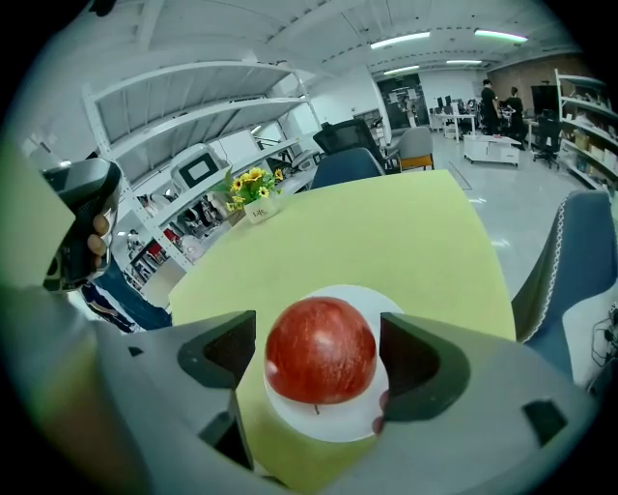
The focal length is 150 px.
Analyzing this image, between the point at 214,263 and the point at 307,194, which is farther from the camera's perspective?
the point at 307,194

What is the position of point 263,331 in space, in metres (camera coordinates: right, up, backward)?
(-0.070, -0.122, -0.174)

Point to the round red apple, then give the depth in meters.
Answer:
(322,351), 0.058 meters

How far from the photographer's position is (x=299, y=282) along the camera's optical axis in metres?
0.22

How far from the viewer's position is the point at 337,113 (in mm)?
4035

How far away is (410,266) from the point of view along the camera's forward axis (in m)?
0.16

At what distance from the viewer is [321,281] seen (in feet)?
0.67

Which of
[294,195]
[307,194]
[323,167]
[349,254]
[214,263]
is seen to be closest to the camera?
[349,254]

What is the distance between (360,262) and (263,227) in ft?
1.15

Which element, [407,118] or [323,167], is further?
[407,118]

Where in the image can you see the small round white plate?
(340, 426)

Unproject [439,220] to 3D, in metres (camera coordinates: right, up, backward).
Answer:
(0.203, 0.034, -0.192)

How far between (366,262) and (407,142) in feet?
4.69

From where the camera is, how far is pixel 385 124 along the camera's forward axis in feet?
12.55

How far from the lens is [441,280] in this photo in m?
0.13

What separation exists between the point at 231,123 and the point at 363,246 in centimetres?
159.0

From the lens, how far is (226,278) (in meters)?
0.31

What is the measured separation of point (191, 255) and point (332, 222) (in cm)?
98.4

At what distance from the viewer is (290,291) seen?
0.696 ft
